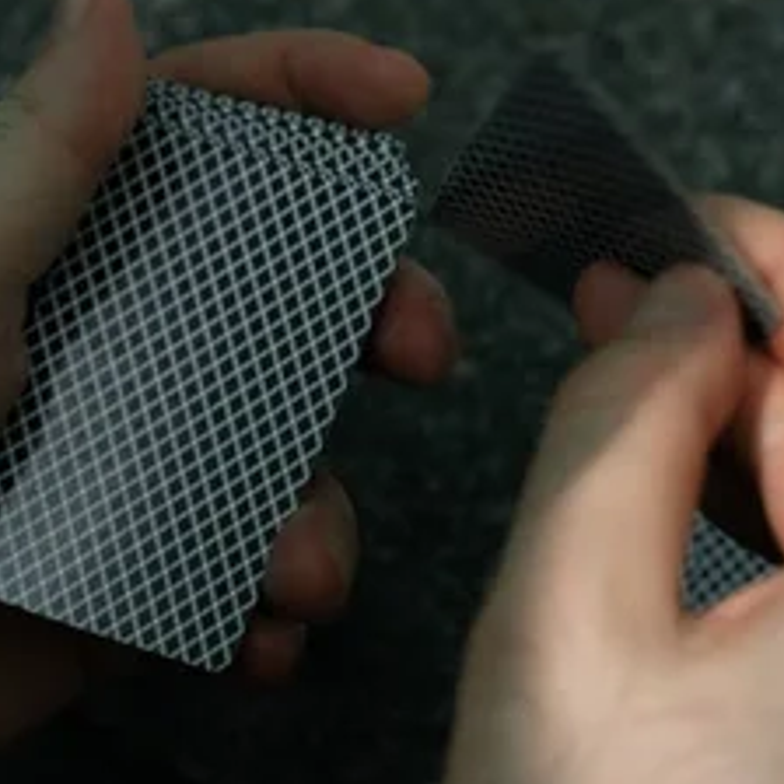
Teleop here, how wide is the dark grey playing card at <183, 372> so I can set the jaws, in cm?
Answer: 5.0 centimeters
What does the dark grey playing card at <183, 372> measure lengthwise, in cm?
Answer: 8.8 centimeters
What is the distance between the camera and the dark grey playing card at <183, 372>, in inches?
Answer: 19.8 inches
